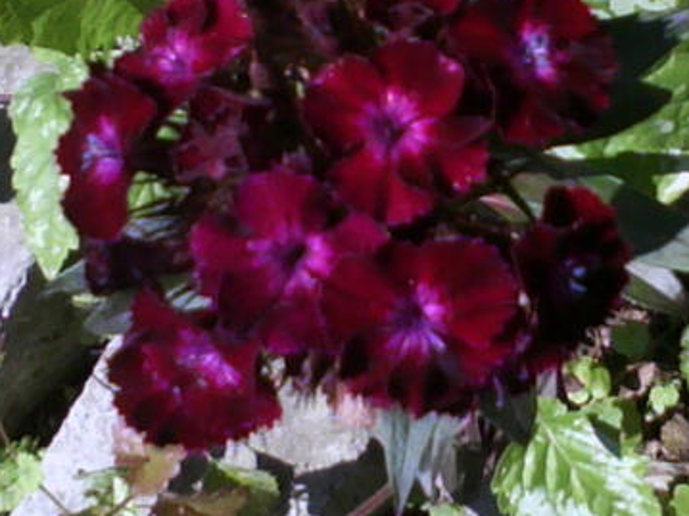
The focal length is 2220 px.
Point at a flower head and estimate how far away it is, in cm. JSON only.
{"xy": [425, 323], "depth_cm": 29.1}
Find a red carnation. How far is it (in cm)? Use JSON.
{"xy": [396, 129], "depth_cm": 28.9}
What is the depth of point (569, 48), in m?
0.30
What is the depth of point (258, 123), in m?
0.29
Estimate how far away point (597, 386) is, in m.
0.44
